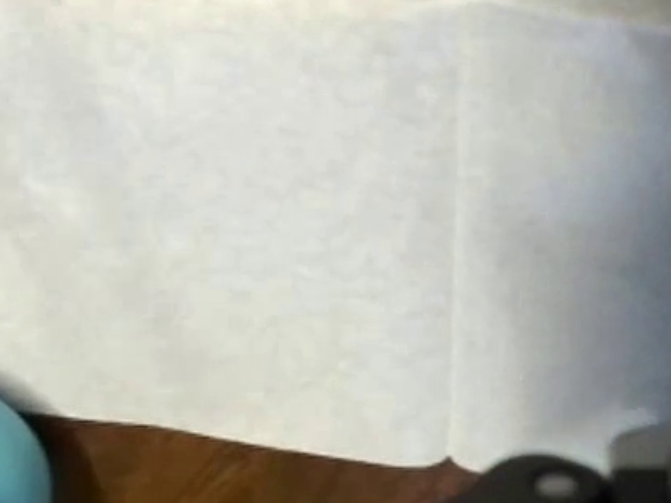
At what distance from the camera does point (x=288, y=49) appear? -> 236 millimetres
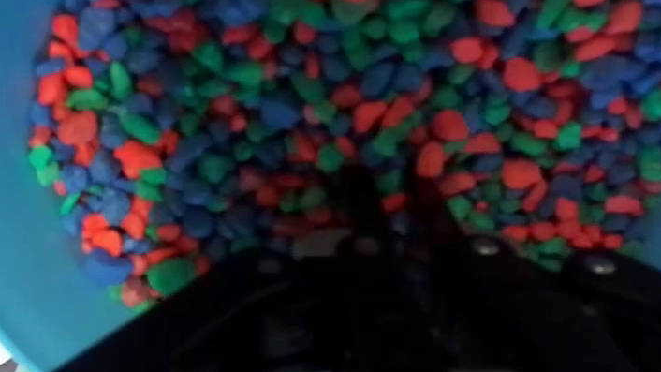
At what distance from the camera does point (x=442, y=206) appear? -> 151 millimetres
